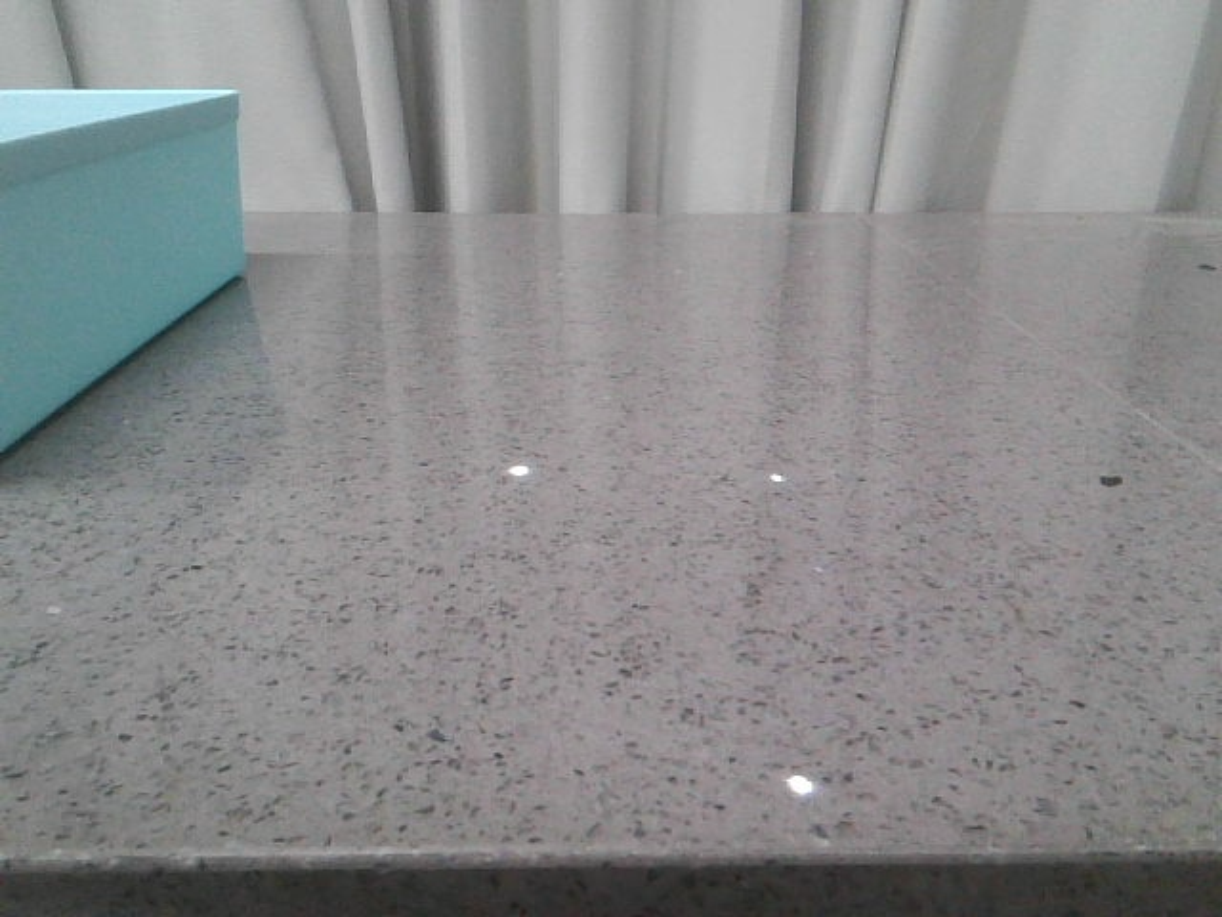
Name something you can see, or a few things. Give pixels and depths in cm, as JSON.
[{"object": "grey curtain", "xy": [344, 106], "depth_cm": 79.0}]
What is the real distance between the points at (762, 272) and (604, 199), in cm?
14.1
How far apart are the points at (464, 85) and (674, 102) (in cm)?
17.0
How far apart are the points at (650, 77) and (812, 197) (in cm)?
17.2
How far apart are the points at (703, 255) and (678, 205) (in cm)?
4.7
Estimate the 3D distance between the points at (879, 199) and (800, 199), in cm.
6.5
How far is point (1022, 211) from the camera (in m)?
0.80
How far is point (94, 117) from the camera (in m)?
0.54
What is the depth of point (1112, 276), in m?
0.78
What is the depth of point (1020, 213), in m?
0.80
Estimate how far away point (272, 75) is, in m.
0.71
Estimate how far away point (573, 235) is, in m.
0.76
